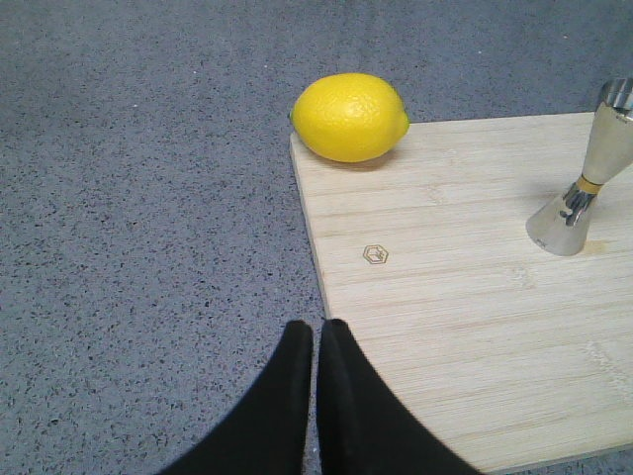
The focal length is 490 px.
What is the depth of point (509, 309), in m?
0.31
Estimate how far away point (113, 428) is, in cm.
26.6
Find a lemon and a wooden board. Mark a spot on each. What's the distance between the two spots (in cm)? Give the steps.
Lemon: pixel (350, 118), depth ≈ 34.6 cm
Wooden board: pixel (499, 336), depth ≈ 29.9 cm
Offset in the image plane ≈ 16.8 cm
Depth offset = 34.6 - 29.9 = 4.7 cm
Straight-line distance = √(offset in the image plane² + depth offset²) = √(16.8² + 4.7²) = 17.4 cm
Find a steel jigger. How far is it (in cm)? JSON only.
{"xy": [559, 227], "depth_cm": 33.8}
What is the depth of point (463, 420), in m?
0.26
